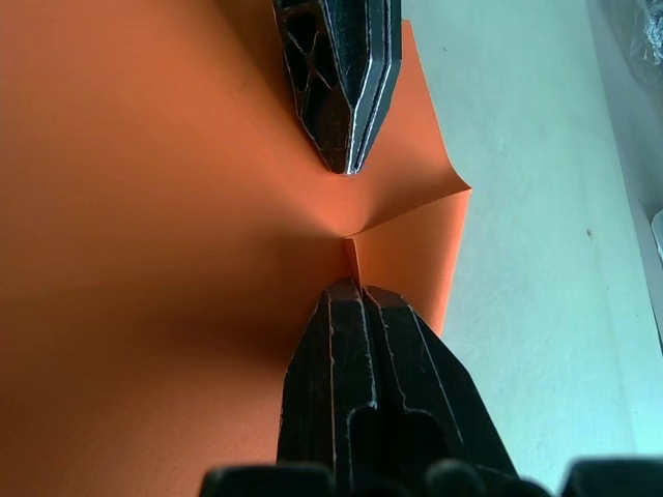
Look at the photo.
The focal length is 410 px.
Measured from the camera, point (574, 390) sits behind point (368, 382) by 0.102 meters.
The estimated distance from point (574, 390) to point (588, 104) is 0.171 meters.
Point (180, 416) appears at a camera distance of 0.075 meters.
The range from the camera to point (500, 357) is 0.140 meters.
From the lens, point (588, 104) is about 0.239 meters away.
